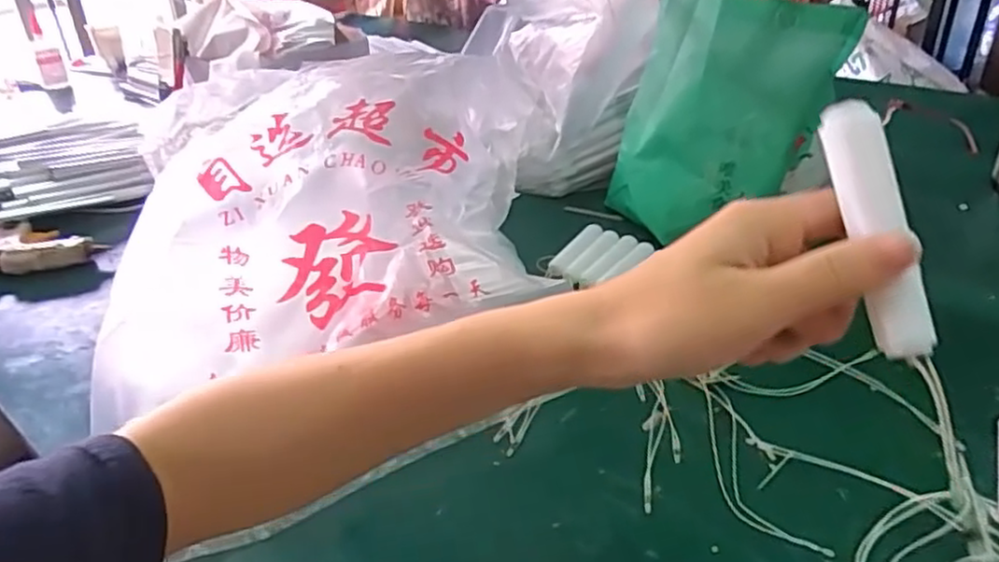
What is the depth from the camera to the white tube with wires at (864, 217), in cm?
23.8
